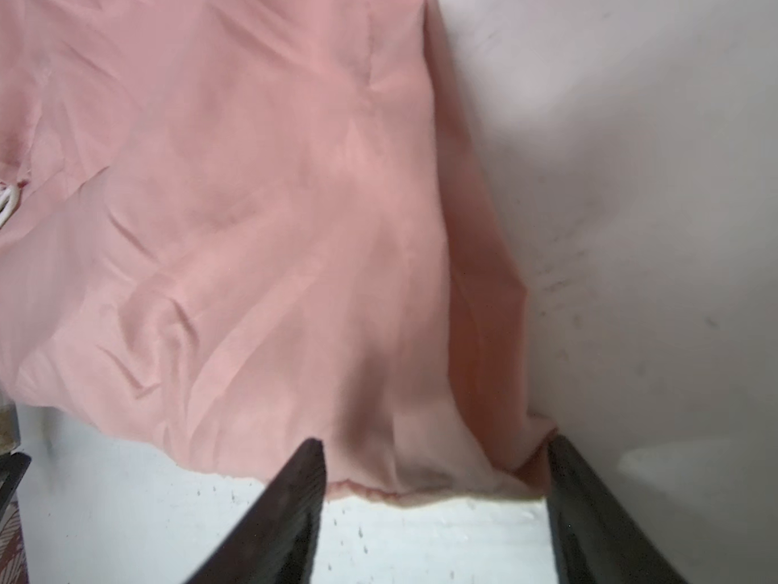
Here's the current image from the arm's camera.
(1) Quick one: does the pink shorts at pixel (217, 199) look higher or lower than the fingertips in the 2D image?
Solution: The pink shorts at pixel (217, 199) is higher in the 2D image.
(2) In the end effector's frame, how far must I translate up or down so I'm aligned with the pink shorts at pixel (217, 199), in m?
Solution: The gripper's vertical error to the pink shorts at pixel (217, 199), expressed in its own frame, is 0.042 m up.
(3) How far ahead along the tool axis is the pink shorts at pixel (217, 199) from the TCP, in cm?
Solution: Something like 5.5 cm.
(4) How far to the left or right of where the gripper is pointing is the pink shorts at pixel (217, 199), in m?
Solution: 0.069 m to the left to line up with the pink shorts at pixel (217, 199).
